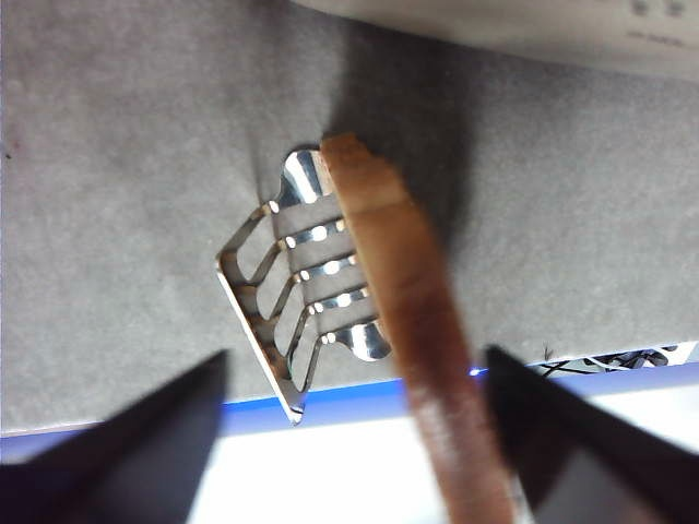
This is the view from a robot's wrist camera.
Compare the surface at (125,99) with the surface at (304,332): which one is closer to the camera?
surface at (125,99)
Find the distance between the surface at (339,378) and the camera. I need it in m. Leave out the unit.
0.273
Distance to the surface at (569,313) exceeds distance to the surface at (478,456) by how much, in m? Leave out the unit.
0.173
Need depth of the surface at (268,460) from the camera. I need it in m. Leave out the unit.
0.290
